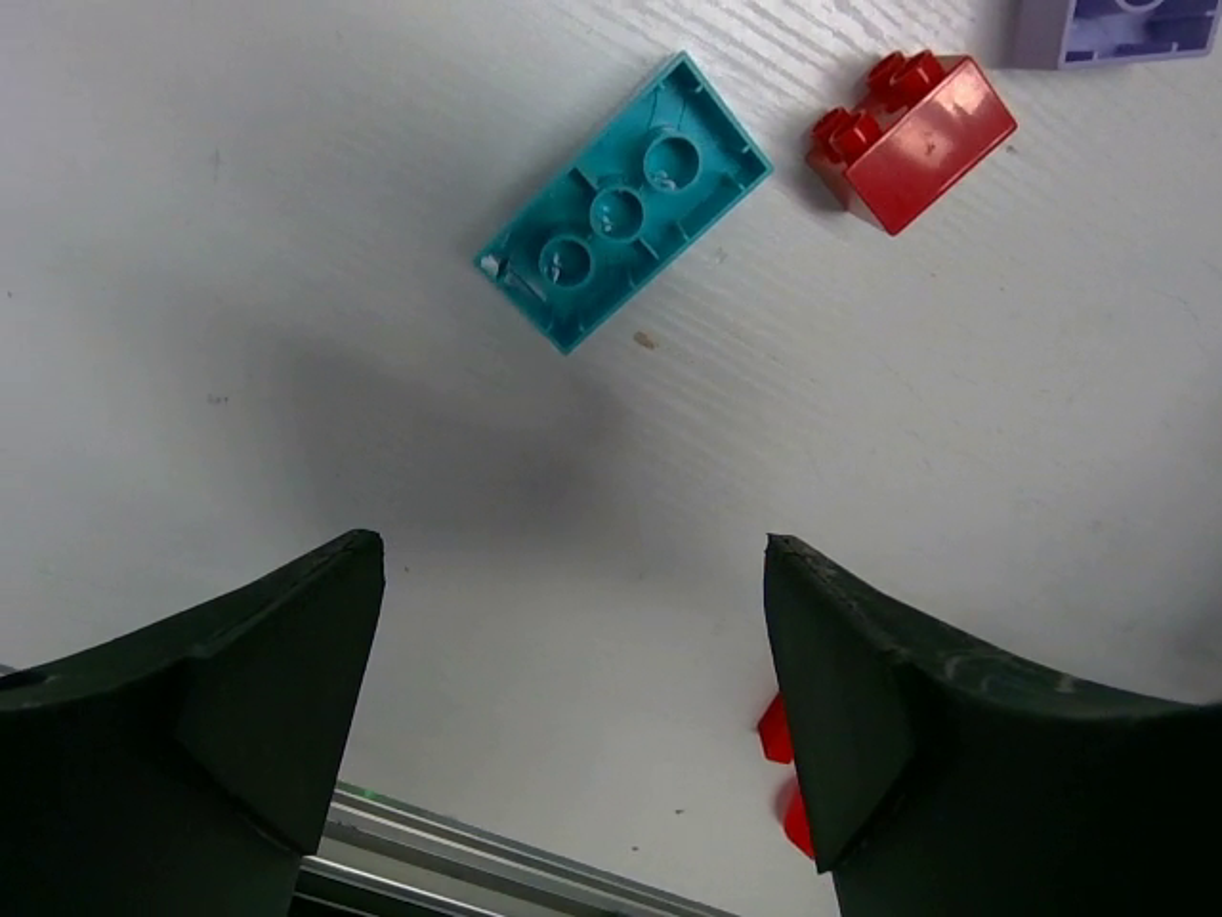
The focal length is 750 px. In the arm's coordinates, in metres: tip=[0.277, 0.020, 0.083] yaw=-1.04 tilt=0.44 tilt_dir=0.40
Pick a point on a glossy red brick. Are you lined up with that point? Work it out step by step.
Glossy red brick: at (913, 138)
Spot straight below the gripper: (564, 415)
Gap right in the image ≈ 0.073 m
Gap up in the image ≈ 0.074 m
Image right, in the arm's axes = (cos(yaw), sin(yaw)) = (cos(-1.04), sin(-1.04)) = (0.506, -0.862)
Image up, in the arm's axes = (-sin(yaw), cos(yaw)) = (0.862, 0.506)
Move = gap right × image right + gap up × image up = 0.073 × (0.506, -0.862) + 0.074 × (0.862, 0.506) = (0.101, -0.025) m
Goal = tip + move = (0.277, 0.020) + (0.101, -0.025) = (0.378, -0.005) m
Length of the move = √(0.101² + (-0.025)²) = 0.104 m
Lined up (within 0.02 m)? 0.104 ≥ 0.02, so no
